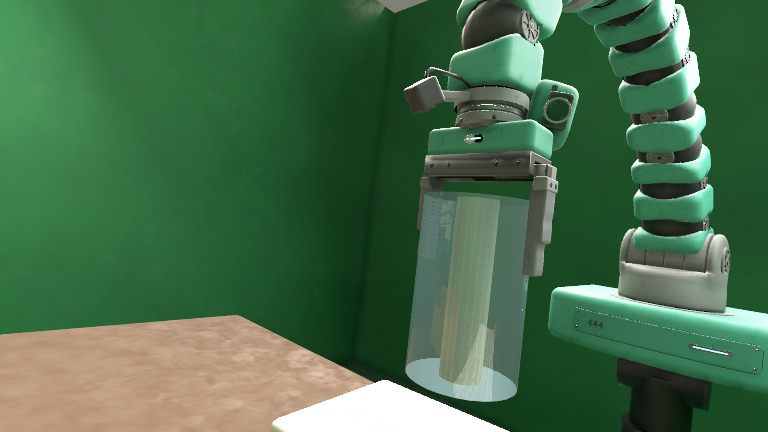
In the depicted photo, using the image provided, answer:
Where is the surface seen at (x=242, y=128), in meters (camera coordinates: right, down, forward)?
(-0.795, -0.492, 2.242)

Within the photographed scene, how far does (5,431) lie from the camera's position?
0.450 m

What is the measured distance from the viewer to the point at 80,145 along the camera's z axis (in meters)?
1.718

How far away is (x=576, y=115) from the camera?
6.787ft

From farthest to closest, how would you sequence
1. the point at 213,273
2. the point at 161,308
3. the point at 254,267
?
1. the point at 254,267
2. the point at 213,273
3. the point at 161,308

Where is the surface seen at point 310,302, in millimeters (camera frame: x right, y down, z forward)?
(-491, 578, 2666)

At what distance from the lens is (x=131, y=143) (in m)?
1.855

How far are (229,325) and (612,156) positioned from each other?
1855 millimetres

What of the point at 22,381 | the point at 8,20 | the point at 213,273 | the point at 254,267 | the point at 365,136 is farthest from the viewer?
the point at 365,136

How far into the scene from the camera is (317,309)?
2.713 meters

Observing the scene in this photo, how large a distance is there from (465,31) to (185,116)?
6.527 ft

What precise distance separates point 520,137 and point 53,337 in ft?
2.942

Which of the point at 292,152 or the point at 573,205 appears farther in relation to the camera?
the point at 292,152

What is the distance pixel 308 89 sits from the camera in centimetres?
254.5

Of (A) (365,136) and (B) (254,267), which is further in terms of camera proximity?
(A) (365,136)

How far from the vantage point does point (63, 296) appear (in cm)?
170.9

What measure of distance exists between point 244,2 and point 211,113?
2.161ft

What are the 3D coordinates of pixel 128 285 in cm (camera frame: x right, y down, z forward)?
(-120.7, 32.8, 188.4)

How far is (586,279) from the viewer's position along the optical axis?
6.419 feet

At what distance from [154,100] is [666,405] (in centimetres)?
219.5

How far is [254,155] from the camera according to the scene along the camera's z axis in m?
2.305

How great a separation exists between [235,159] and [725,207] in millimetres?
2319

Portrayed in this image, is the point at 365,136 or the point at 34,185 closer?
the point at 34,185
